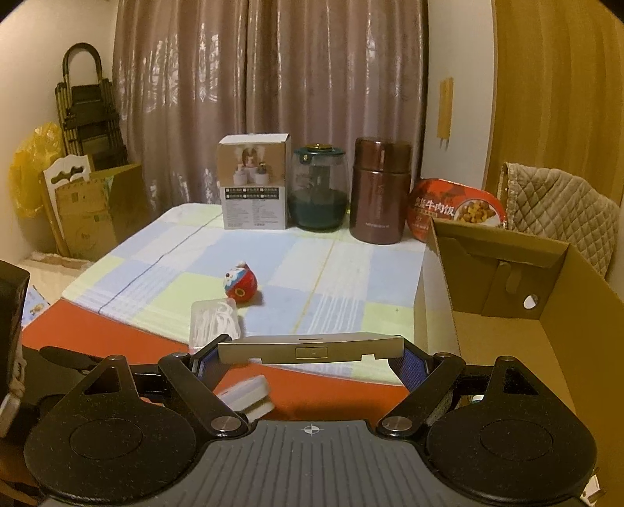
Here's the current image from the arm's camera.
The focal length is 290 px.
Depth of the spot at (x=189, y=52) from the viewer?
That's 1199 millimeters.

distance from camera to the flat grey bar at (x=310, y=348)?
Somewhere near 118 millimeters.

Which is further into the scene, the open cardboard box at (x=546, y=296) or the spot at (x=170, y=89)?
That's the spot at (x=170, y=89).

